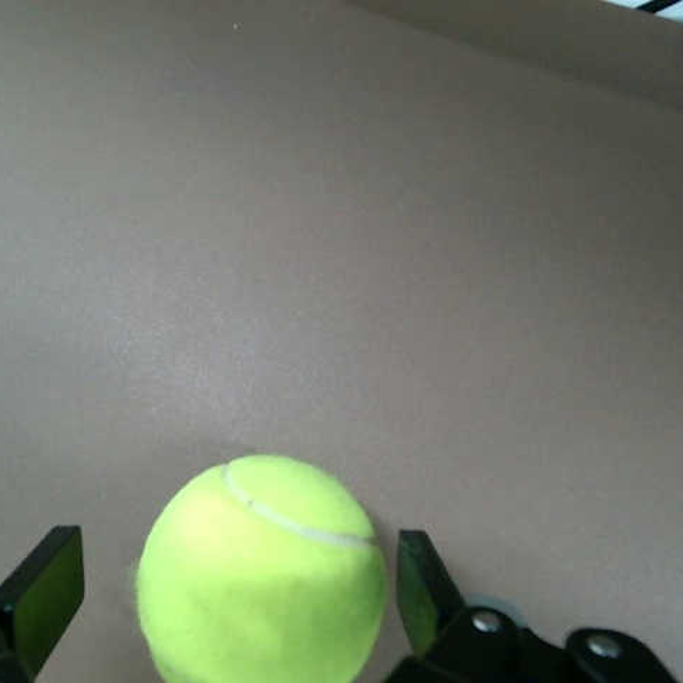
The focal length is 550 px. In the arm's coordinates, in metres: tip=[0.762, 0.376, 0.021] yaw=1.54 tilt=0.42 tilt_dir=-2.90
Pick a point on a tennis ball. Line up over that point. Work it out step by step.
Tennis ball: at (259, 576)
Going straight down, the gripper lands at: (244, 544)
Error right in the image ≈ 0.008 m
Error up in the image ≈ -0.007 m
Image right, in the arm's axes = (cos(yaw), sin(yaw)) = (cos(1.54), sin(1.54)) = (0.031, 1.000)
Image up, in the arm's axes = (-sin(yaw), cos(yaw)) = (-1.000, 0.031)
Move = error right * image right + error up * image up = 0.008 * (0.031, 1.000) + (-0.007) * (-1.000, 0.031) = (0.007, 0.008) m
Goal = tip + move = (0.762, 0.376) + (0.007, 0.008) = (0.769, 0.384) m
Length of the move = sqrt(0.007^2 + 0.008^2) = 0.011 m
Lined up to begin with (within 0.02 m)? 0.011 < 0.02, so yes
